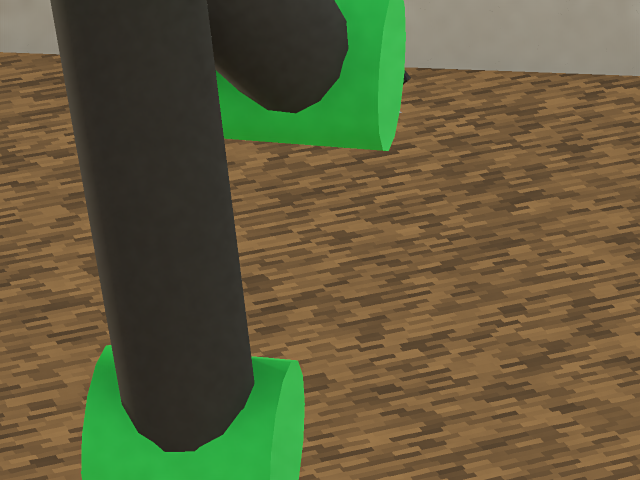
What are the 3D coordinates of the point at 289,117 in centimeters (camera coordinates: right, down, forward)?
(-1.5, -5.9, 135.5)

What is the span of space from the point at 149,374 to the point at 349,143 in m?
0.182

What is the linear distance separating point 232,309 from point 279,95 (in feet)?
0.423

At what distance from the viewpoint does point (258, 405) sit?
1281 millimetres

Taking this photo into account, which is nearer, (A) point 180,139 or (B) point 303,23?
(A) point 180,139

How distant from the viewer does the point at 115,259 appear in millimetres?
1202

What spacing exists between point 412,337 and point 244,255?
32.9 centimetres

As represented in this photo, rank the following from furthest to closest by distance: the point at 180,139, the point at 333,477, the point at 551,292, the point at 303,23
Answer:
the point at 551,292, the point at 333,477, the point at 303,23, the point at 180,139

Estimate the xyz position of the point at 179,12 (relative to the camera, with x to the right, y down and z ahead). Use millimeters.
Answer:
(-55, -89, 1107)

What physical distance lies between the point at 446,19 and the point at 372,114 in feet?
10.285

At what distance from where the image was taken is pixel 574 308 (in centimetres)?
375.2

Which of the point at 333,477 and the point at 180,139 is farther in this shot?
the point at 333,477

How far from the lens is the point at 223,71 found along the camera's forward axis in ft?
4.220

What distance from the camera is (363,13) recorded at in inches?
52.98

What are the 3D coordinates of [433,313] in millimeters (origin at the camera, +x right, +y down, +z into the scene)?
(150, 97, 3740)

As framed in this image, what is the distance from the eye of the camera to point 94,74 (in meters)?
1.123

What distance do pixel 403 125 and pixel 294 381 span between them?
117.79 inches

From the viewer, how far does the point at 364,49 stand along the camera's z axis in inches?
52.68

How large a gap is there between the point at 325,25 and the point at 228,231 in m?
0.134

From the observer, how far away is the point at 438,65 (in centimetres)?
449.7

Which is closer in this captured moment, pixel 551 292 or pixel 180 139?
pixel 180 139

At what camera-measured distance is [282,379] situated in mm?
1290

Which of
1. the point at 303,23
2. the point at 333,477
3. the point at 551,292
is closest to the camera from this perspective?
the point at 303,23
